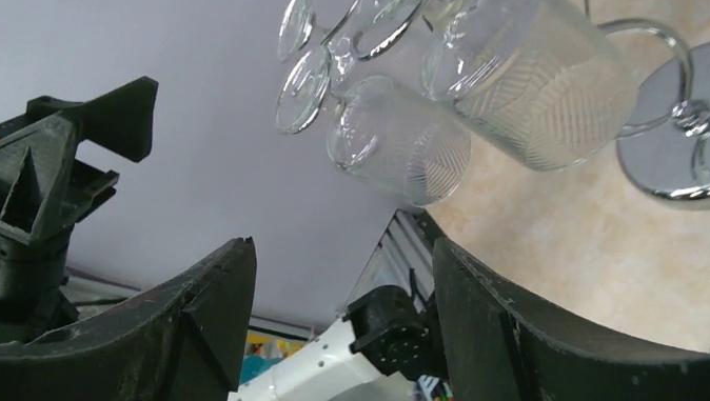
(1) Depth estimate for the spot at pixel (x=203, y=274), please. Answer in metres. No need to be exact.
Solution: 0.11m
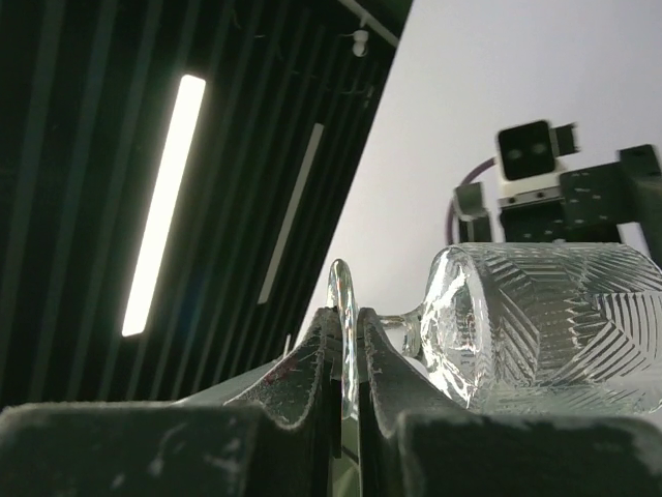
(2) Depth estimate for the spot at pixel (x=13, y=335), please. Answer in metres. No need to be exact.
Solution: 1.64m
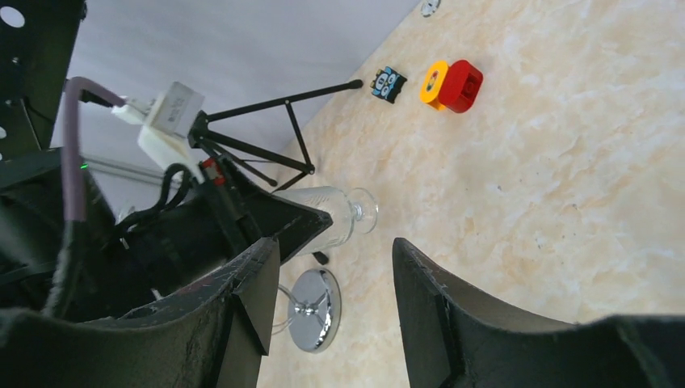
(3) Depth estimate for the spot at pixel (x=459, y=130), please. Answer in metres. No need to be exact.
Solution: 0.48m
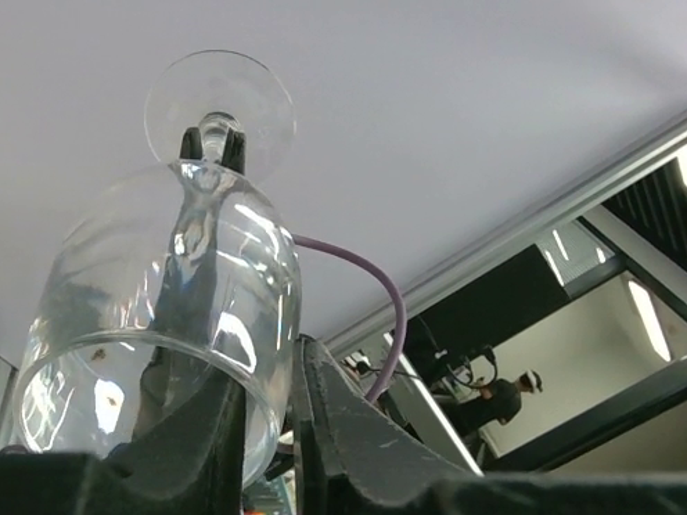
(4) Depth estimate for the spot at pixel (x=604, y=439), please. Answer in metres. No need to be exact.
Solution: 4.14m
